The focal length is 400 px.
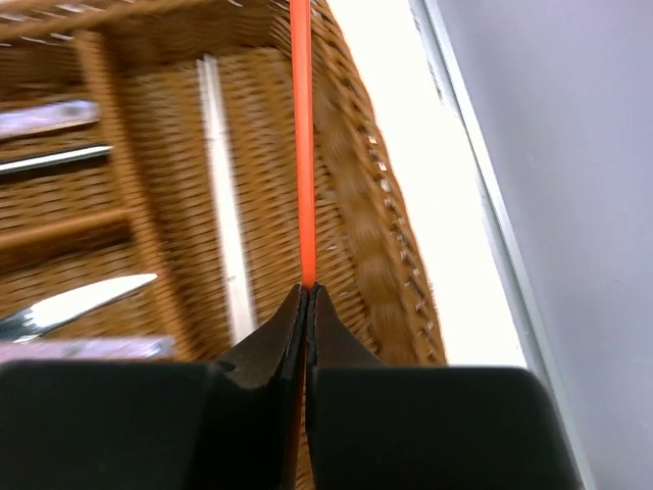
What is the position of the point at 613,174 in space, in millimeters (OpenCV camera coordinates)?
(180, -48, 248)

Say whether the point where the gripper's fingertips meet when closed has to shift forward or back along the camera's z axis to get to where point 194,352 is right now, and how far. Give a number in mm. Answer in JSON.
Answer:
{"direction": "forward", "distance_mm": 56}

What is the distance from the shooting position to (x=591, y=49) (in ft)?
0.778

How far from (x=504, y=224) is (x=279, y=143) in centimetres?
18.9

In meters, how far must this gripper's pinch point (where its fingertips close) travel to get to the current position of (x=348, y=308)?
0.119

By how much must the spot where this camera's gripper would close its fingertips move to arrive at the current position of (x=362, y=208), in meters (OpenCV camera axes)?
(0.027, -0.041, 0.086)

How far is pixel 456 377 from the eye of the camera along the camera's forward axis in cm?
3.3

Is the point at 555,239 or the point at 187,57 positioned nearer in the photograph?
the point at 187,57

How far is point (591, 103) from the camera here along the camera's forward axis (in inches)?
9.74

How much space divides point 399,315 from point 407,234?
0.047m

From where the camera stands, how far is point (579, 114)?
0.257 metres

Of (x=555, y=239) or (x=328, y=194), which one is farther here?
(x=555, y=239)

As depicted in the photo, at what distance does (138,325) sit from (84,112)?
128mm

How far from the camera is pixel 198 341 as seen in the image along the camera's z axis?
23.0 centimetres

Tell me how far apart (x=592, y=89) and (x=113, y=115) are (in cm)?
27.5

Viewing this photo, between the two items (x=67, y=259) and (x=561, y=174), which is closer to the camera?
(x=67, y=259)

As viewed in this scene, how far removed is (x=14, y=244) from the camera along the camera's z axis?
183 mm

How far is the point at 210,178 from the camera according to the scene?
0.251 meters

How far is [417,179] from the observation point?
29.6 centimetres

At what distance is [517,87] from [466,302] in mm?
164

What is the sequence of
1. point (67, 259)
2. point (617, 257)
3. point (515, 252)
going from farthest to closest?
1. point (515, 252)
2. point (617, 257)
3. point (67, 259)

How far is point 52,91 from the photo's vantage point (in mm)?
228

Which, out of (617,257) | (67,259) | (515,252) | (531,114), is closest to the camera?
(67,259)

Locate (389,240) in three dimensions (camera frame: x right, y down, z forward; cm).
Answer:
(3.4, -0.6, 22.0)

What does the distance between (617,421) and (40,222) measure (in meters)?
0.428

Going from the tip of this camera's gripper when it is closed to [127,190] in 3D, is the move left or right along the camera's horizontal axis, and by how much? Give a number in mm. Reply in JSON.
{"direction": "left", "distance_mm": 90}

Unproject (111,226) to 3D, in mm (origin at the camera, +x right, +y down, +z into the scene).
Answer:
(-108, -13, 200)
